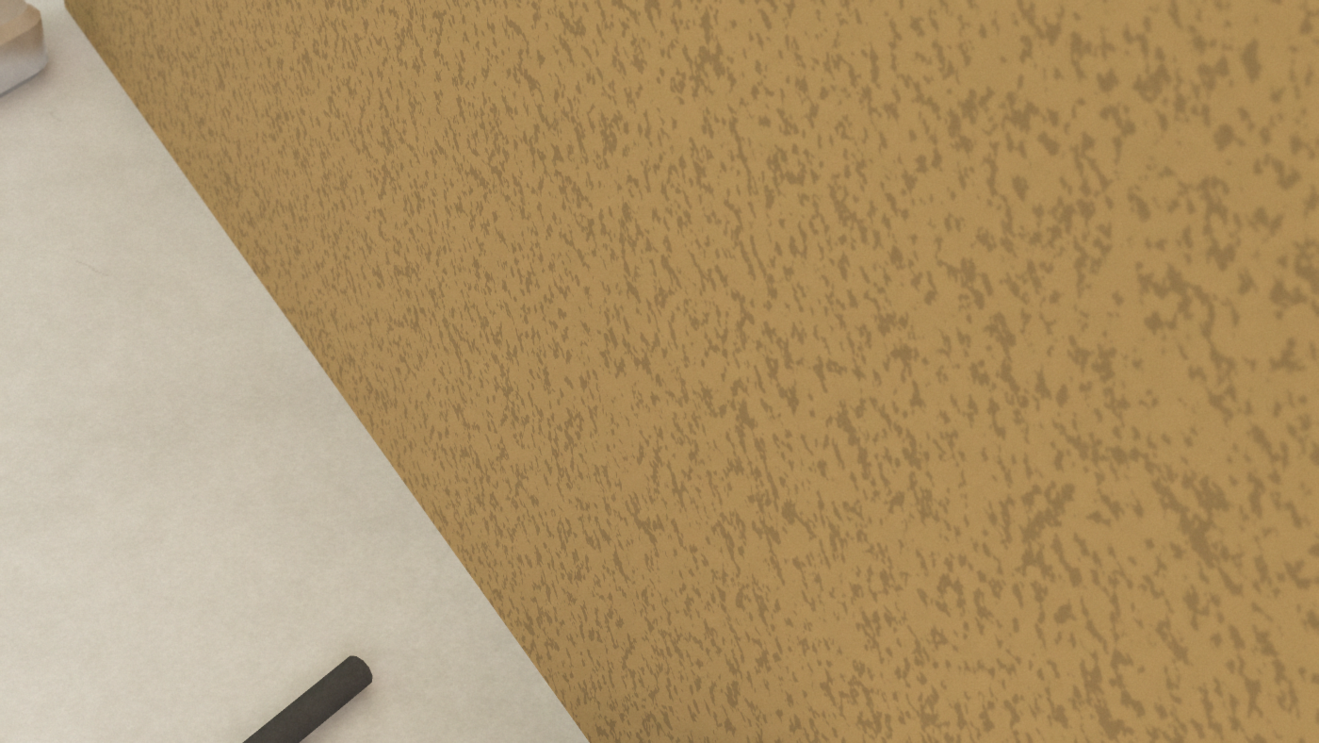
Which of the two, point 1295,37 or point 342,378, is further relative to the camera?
point 342,378

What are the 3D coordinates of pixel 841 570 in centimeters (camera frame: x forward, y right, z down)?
(18.6, 1.4, 1.6)

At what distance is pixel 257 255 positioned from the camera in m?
0.339

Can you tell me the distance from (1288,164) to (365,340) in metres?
0.189

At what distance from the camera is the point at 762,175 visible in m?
0.180

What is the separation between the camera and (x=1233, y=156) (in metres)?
0.127

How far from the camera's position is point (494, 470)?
0.262m

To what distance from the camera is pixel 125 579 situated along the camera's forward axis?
28.2 centimetres

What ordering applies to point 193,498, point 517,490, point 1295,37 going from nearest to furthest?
point 1295,37 → point 517,490 → point 193,498

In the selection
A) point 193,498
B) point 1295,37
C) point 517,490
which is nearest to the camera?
point 1295,37

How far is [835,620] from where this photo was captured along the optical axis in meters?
0.189

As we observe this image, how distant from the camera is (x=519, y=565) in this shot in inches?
10.34

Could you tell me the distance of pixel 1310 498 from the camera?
0.421 feet

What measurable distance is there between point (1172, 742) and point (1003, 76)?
0.043 metres

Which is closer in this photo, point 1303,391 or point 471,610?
point 1303,391

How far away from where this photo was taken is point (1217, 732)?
143mm

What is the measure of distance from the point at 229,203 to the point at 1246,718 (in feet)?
0.768

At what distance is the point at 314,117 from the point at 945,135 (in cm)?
15.2

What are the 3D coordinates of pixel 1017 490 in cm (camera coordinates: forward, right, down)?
(15.7, 2.4, 0.8)

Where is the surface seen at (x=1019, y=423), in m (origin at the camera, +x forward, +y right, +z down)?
(0.155, 0.024, 0.003)

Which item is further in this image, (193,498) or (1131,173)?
(193,498)

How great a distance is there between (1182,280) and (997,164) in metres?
0.019

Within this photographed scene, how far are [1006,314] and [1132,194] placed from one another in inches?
0.72
